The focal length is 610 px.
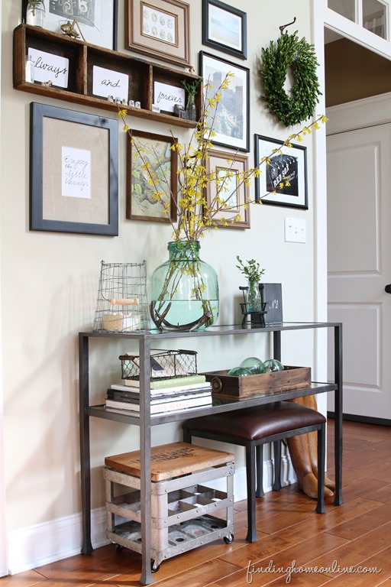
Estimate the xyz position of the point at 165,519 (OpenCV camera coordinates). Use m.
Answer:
(-0.10, 0.71, 1.93)

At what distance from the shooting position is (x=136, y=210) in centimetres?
231

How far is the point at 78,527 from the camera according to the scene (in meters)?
2.12

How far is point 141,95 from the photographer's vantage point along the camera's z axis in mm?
2305

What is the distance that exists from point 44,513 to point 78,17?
5.56ft

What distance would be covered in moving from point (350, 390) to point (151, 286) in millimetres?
2457

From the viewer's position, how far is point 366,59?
13.1ft

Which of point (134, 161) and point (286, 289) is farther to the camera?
point (286, 289)

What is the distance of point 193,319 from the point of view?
7.21ft

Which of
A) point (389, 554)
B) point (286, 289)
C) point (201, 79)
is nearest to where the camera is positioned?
point (389, 554)

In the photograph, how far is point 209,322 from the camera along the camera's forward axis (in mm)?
2248

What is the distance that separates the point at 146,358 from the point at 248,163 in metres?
1.28

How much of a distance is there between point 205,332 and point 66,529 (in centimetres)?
83

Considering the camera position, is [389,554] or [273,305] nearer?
[389,554]

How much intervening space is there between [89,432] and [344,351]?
2.60m

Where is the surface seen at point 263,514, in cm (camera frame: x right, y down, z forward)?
(27, 89, 247)

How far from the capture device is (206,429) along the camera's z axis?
7.71ft

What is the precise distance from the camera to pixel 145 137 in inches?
91.9

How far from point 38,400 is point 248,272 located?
1062 mm

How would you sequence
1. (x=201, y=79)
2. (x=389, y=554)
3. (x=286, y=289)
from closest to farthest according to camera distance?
(x=389, y=554) → (x=201, y=79) → (x=286, y=289)

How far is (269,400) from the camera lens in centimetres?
228

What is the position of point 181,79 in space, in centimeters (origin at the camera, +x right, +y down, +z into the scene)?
(-6, -85, 244)

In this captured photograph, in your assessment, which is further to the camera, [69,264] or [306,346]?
[306,346]
